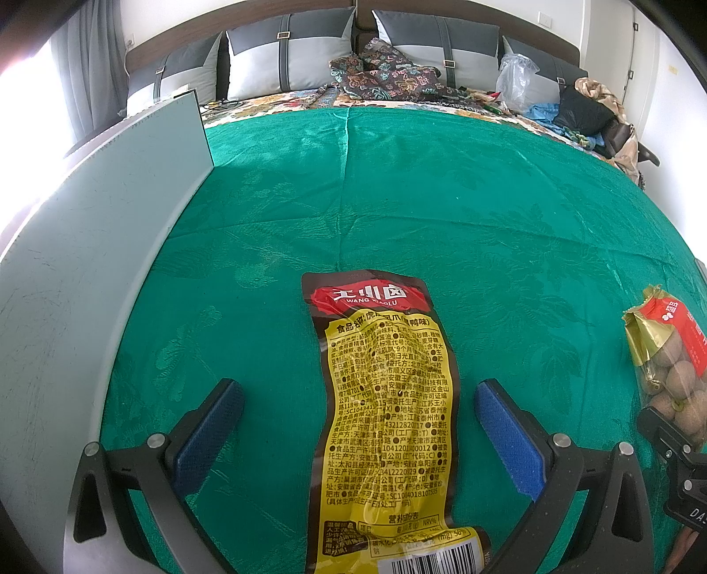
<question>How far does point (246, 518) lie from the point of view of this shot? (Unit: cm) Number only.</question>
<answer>7.9</answer>
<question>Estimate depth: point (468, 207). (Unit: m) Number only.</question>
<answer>0.196</answer>
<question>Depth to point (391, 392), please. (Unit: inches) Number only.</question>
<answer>3.8</answer>
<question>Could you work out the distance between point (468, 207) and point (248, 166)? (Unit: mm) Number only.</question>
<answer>222</answer>
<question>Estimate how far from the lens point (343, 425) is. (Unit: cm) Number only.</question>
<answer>9.2</answer>
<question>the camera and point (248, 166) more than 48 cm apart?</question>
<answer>nope</answer>
